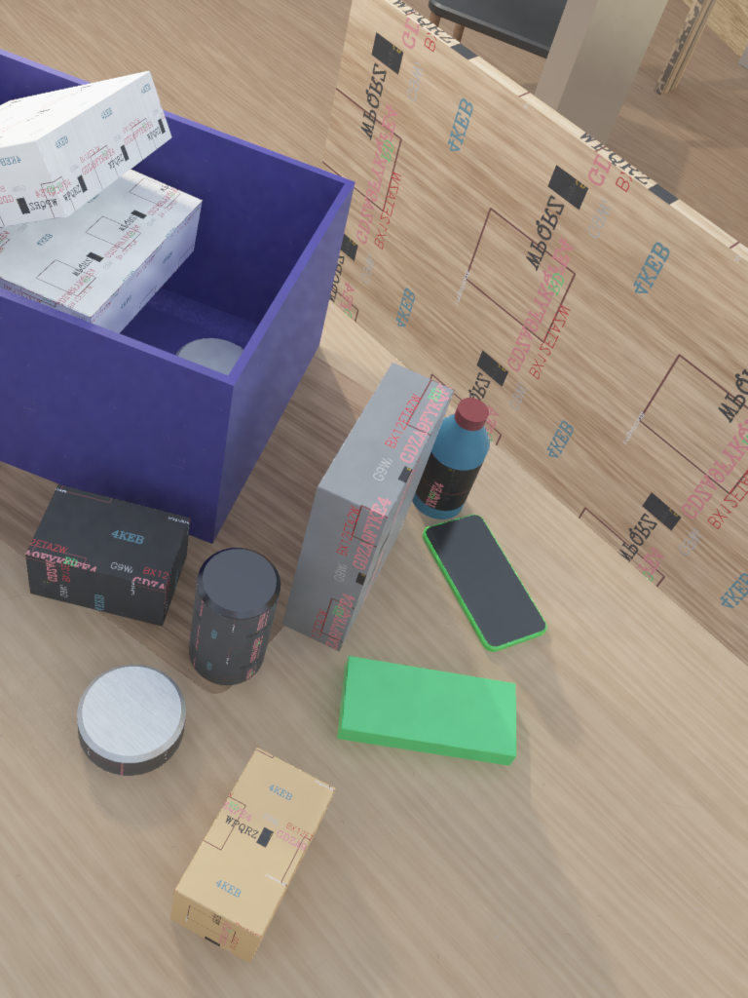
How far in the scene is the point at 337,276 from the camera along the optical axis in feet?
5.316

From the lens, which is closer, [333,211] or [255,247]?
[333,211]

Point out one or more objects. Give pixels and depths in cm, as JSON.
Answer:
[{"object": "box", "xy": [108, 555], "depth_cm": 85.8}, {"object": "bottle", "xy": [454, 461], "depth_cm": 96.2}]

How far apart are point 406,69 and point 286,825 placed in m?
0.982

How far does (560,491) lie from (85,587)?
81.5 cm

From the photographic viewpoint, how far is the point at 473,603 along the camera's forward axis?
3.187ft

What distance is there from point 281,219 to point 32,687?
511 millimetres

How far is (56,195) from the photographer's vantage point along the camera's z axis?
80.2cm

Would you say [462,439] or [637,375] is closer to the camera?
[462,439]

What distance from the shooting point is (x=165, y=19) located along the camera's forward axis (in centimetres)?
309.3

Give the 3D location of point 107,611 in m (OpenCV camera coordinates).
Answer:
(-0.234, 0.099, 0.895)

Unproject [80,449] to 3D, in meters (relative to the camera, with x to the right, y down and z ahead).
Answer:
(-0.264, -0.044, 0.916)

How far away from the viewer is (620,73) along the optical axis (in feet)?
6.666

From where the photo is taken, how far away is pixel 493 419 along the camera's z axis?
1.520m

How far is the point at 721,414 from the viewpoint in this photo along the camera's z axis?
1.223 meters

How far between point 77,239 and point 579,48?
49.61 inches

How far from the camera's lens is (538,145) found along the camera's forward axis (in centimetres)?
122.5

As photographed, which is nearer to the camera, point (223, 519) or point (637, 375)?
point (223, 519)
